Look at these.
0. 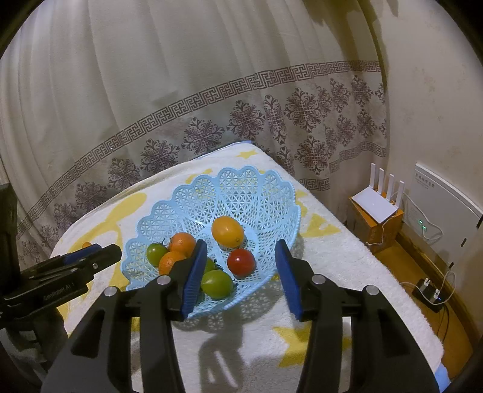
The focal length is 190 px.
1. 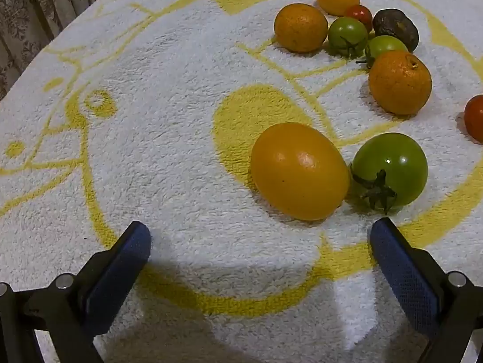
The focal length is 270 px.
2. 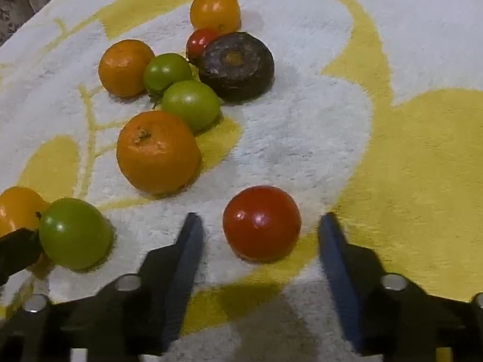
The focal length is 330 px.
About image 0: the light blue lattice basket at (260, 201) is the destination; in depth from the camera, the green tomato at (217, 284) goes farther
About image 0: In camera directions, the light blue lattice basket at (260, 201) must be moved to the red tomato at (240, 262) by 0.027 meters to the left, 0.059 meters down and 0.069 meters back.
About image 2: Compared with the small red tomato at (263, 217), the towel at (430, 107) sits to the right in the photo.
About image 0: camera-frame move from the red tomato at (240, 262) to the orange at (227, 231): 0.015 meters to the left, 0.026 meters up and 0.030 meters forward
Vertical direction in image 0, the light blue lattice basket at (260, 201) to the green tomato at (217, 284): down.
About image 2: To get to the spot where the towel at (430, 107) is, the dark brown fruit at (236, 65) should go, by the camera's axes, 0.103 meters to the right, 0.023 meters down and 0.017 meters back.
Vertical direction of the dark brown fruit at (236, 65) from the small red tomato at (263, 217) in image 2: up
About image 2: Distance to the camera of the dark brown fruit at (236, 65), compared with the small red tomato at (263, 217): farther.
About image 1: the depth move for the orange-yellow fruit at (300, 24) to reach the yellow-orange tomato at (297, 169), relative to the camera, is closer
